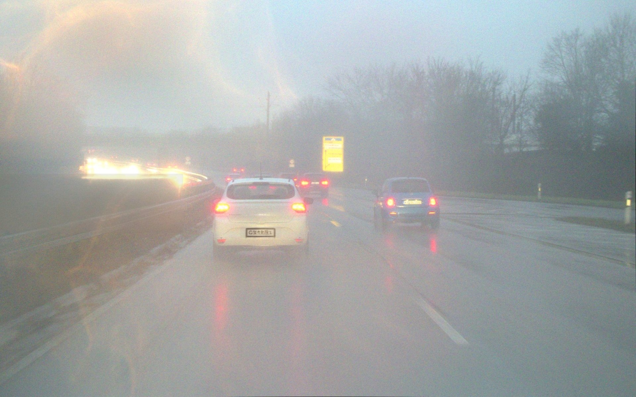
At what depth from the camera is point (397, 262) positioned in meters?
30.8

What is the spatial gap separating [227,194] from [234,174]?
0.35 m

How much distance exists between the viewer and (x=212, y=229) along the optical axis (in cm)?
1894

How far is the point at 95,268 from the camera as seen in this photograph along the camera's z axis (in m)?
17.3

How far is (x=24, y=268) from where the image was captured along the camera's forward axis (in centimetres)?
1540

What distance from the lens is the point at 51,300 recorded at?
1286cm

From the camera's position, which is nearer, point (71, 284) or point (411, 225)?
point (71, 284)

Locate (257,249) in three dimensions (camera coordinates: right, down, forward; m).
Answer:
(-0.97, 0.92, 19.08)

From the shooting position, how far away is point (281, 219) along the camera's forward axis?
19.1 metres

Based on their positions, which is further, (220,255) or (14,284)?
(220,255)

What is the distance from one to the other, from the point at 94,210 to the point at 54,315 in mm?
9074

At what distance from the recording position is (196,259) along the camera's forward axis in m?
18.9

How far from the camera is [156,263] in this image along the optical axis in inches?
753

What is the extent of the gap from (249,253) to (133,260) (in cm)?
192

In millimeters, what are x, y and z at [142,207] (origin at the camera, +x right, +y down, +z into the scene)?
(-4188, 324, 27393)

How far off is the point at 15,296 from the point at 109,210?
8836mm

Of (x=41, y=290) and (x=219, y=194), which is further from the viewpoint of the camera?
(x=219, y=194)

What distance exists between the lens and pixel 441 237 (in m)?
30.7

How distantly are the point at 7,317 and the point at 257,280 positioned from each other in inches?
313

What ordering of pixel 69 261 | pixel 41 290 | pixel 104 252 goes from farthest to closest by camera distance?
pixel 104 252 > pixel 69 261 > pixel 41 290

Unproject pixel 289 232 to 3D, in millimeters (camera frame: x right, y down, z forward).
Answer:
(-452, 631, 19097)

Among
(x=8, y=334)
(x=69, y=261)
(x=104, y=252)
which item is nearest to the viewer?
(x=8, y=334)

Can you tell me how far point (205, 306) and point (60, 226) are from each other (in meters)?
2.73
